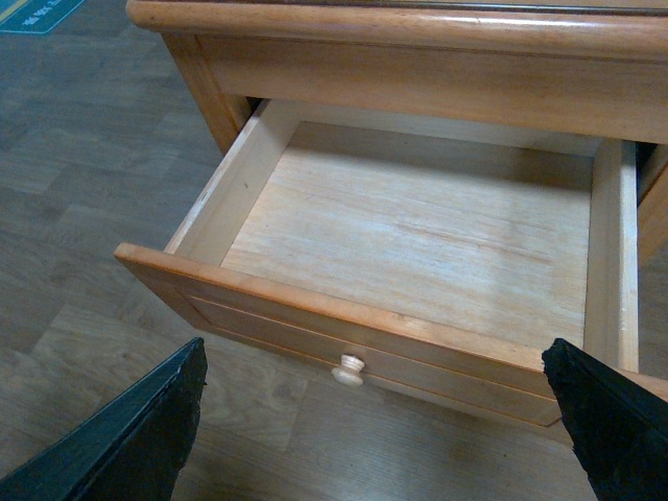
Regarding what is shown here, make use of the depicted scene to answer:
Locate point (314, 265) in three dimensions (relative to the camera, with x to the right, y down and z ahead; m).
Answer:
(-0.019, 0.010, 0.401)

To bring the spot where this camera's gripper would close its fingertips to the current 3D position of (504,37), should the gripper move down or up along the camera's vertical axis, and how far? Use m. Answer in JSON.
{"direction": "up", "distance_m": 0.157}

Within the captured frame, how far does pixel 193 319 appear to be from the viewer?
0.395 meters

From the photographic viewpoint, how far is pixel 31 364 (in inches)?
28.84

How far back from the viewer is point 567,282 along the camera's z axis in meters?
0.354

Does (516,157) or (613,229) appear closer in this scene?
(613,229)

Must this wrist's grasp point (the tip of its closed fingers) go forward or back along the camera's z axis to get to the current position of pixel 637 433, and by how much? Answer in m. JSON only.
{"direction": "back", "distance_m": 0.027}

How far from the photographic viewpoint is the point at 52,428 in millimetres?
662

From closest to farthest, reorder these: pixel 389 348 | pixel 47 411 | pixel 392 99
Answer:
pixel 389 348
pixel 392 99
pixel 47 411

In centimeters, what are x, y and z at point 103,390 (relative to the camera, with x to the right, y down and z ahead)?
(-38.2, 22.4, 68.3)

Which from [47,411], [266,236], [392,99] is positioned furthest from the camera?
[47,411]

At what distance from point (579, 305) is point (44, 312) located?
0.885 metres

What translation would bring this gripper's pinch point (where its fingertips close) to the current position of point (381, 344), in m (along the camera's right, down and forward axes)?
(0.023, 0.036, 0.174)

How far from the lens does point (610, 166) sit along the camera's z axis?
1.174 feet

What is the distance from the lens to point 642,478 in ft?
0.239

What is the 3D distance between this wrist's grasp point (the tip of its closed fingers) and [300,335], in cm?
22.5

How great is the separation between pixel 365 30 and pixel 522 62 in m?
0.106

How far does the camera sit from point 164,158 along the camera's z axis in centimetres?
97.6

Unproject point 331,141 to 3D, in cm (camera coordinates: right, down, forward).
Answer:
(-0.4, -13.4, 48.6)

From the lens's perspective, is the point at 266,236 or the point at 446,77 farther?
the point at 266,236

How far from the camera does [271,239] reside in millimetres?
426

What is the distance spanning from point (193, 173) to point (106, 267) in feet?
0.893

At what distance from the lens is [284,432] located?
1.974ft

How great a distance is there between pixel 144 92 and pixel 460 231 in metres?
1.061

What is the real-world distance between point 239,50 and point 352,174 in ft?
0.557

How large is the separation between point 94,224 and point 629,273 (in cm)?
95.2
